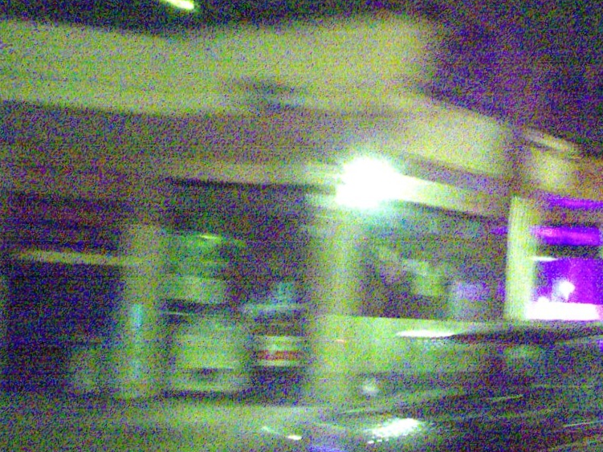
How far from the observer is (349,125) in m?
7.03

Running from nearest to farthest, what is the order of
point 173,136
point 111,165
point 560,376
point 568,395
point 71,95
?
point 560,376 → point 568,395 → point 71,95 → point 173,136 → point 111,165

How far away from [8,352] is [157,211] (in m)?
7.22

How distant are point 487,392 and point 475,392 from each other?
10 cm

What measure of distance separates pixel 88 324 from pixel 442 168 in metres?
10.1

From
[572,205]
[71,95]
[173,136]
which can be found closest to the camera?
[71,95]

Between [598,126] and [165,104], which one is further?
[598,126]

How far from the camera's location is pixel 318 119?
679 centimetres

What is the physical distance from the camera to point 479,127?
336 inches

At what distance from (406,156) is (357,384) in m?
4.03

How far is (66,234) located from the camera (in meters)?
11.3

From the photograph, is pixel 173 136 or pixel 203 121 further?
pixel 173 136

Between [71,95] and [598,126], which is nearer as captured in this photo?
[71,95]

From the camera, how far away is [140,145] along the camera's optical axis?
27.7 ft

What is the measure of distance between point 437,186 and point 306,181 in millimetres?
2143

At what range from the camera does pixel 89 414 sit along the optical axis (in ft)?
27.0

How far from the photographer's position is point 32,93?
679 centimetres

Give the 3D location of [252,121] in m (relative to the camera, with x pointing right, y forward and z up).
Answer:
(-0.42, 7.10, 0.87)

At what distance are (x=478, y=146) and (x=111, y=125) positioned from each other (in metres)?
3.80

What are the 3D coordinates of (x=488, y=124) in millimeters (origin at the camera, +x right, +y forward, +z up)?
(2017, 8600, 1039)

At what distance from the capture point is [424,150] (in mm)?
8159

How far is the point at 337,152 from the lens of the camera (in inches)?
311

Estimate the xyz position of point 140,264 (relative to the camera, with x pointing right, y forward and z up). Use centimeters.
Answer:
(-197, 995, -47)
